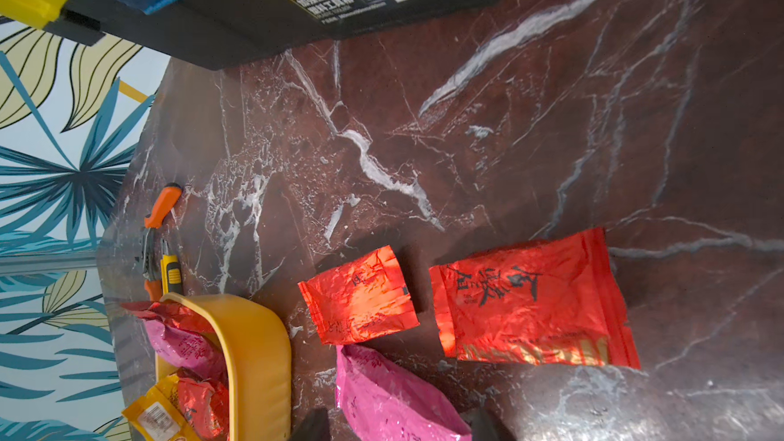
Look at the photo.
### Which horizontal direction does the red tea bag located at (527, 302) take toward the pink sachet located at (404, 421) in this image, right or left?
left

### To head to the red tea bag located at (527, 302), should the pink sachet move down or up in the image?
up

